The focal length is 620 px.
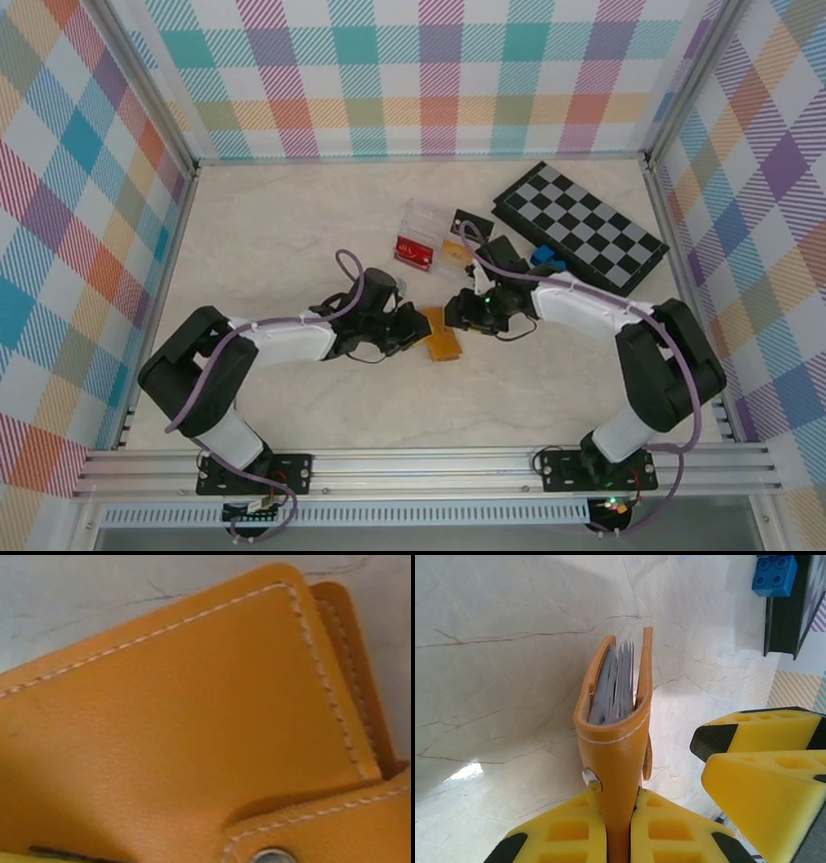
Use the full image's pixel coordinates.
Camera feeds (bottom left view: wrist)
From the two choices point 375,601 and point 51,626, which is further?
point 51,626

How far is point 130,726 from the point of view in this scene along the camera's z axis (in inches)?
4.58

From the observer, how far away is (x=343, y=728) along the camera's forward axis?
0.110 meters

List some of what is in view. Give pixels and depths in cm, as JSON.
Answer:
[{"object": "card holder", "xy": [174, 743], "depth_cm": 11.5}]

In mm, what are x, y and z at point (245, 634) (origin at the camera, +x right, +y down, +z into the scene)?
(7, -13, 109)

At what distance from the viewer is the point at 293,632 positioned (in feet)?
0.354

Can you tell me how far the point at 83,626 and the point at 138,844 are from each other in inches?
3.74

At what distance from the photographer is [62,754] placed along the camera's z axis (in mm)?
120

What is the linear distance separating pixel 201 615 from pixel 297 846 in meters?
0.046

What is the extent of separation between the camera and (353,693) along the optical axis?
0.367ft

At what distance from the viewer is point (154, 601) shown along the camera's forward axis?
174 millimetres

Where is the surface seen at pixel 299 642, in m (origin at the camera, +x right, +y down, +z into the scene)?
(0.017, -0.012, 0.108)

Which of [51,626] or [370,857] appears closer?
[370,857]

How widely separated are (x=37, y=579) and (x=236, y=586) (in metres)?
0.115

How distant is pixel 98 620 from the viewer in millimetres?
191

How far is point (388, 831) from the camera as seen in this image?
112mm

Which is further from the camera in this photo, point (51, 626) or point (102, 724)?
point (51, 626)

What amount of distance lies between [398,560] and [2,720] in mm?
83
